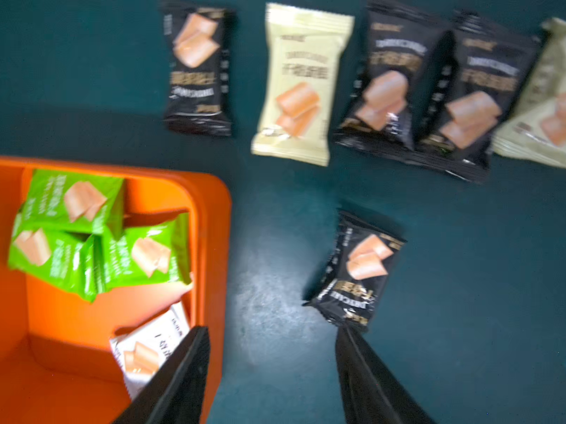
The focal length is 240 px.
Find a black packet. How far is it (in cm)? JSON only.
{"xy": [194, 25], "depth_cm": 17.0}
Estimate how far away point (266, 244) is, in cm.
19.4
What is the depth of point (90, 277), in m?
0.193
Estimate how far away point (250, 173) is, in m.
0.190
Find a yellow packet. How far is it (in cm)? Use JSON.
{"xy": [307, 36], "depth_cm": 16.1}
